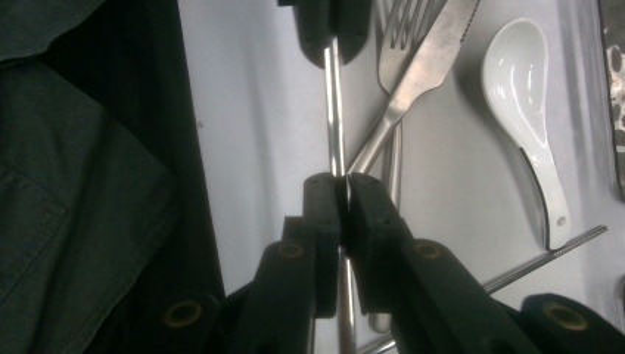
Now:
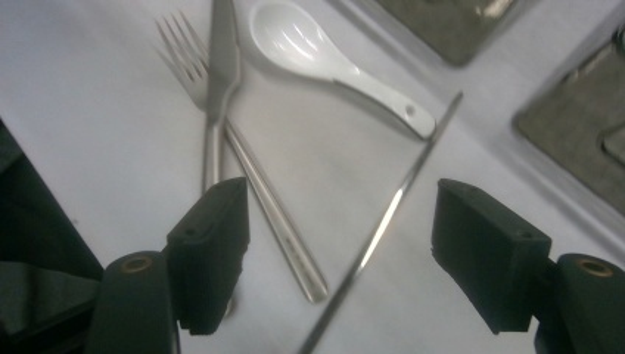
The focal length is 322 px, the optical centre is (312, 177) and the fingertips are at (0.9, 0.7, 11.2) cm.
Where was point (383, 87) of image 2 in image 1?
[557, 190]
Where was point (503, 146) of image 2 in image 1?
[598, 294]
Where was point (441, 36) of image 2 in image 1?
out of view
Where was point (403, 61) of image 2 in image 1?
[582, 160]
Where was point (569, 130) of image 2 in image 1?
out of view
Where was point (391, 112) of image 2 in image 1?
[543, 211]
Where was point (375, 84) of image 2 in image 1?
[553, 183]
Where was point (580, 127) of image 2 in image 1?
out of view
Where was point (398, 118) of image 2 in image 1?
[545, 219]
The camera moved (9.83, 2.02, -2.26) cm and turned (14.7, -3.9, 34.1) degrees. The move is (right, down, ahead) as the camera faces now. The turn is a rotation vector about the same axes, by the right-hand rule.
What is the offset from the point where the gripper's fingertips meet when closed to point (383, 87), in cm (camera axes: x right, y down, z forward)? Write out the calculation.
In image 1: (557, 190)
Lens distortion: small
With the camera's turn undone = (557, 190) rotated by (-14.7, 3.9, -34.1) degrees = (575, 118)
Parallax in x = 575 − 383 = 192 px
Pixels from centre = 575 − 312 = 263 px
Depth = (focal length × move right − pixels from centre × move ahead) ÷ parallax = (322 × 9.83 − 263 × (-2.26)) ÷ 192 = (3165.26 − (-594.38)) ÷ 192 = 3759.64 ÷ 192 = 19.6 cm
Right of the camera = (x − centre x) × depth ÷ focal length = (383 − 312) × 19.6 ÷ 322 = 4.3 cm
Down from the camera = (y − centre y) × depth ÷ focal length = (87 − 177) × 19.6 ÷ 322 = -5.5 cm
Offset = (right, down, depth) − fingertips = (4.3, -5.5, 19.6) − (0.9, 0.7, 11.2) = (3.4, -6.2, 8.4) cm
Between the fingers? no
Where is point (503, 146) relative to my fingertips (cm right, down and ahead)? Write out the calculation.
In image 1: (598, 294)
Lens distortion: small
With the camera's turn undone = (598, 294) rotated by (-14.7, 3.9, -34.1) degrees = (703, 180)
Parallax in x = 703 − 503 = 200 px
Pixels from centre = 703 − 312 = 391 px
Depth = (focal length × move right − pixels from centre × move ahead) ÷ parallax = (322 × 9.83 − 391 × (-2.26)) ÷ 200 = (3165.26 − (-883.66)) ÷ 200 = 4048.92 ÷ 200 = 20.2 cm
Right of the camera = (x − centre x) × depth ÷ focal length = (503 − 312) × 20.2 ÷ 322 = 12.0 cm
Down from the camera = (y − centre y) × depth ÷ focal length = (146 − 177) × 20.2 ÷ 322 = -1.9 cm
Offset = (right, down, depth) − fingertips = (12.0, -1.9, 20.2) − (0.9, 0.7, 11.2) = (11.1, -2.6, 9.0) cm
Between the fingers? no
